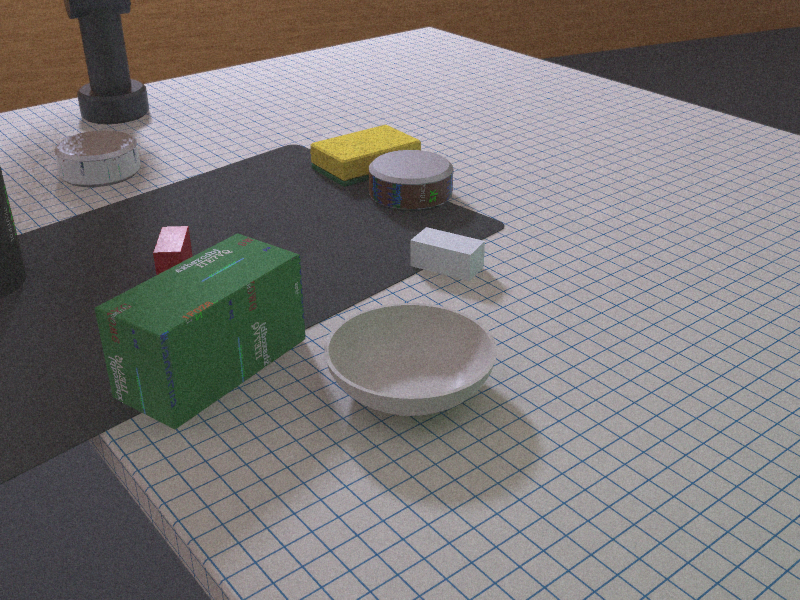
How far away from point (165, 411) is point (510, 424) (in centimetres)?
22.7

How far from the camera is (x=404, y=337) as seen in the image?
662 millimetres

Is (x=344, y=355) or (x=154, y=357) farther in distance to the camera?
(x=344, y=355)

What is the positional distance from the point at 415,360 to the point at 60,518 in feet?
3.92

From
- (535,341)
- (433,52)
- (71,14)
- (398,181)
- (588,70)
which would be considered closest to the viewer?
(535,341)

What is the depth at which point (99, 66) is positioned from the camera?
1.08 m

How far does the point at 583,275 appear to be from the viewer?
770 mm

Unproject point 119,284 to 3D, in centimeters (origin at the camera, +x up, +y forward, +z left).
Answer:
(1.3, 75.6, 23.8)

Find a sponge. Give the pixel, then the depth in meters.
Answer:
[357, 153], 0.936 meters

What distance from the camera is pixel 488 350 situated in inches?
24.43

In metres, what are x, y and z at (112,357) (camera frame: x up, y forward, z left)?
(-0.038, 0.594, 0.191)

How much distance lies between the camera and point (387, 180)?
868 millimetres

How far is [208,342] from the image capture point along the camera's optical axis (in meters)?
0.59

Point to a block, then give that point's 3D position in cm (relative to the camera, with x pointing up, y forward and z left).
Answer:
[447, 253], at (3.9, 75.8, -4.0)

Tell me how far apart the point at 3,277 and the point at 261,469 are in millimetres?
322

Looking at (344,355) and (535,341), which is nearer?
(344,355)

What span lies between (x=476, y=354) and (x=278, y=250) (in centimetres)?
16.2

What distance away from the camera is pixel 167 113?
1.14m

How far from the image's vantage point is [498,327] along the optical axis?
0.70 meters
